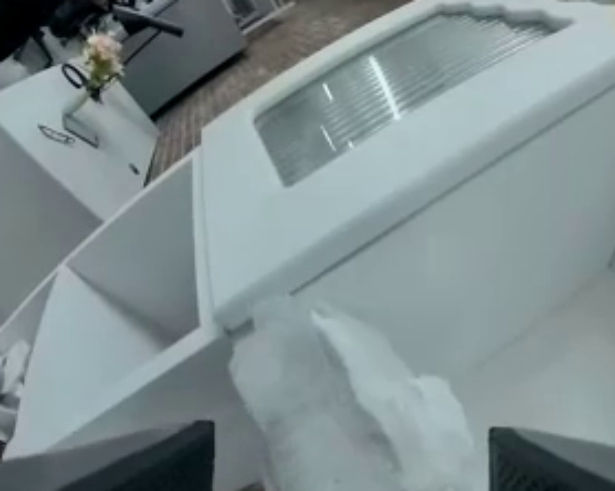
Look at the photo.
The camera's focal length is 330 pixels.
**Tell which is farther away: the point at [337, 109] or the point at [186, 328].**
Farther: the point at [186, 328]

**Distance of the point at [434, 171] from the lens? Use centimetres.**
14.4 centimeters or so.

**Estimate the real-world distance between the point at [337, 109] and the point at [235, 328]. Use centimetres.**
Around 18.4 centimeters.

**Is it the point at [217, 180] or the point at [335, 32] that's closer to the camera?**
The point at [217, 180] is in front.

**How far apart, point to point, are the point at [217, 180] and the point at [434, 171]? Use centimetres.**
They're about 17.0 centimeters apart.

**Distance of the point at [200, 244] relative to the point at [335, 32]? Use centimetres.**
Roughly 168.9 centimeters.

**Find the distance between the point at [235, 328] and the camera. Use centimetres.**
It's about 16.4 centimeters away.

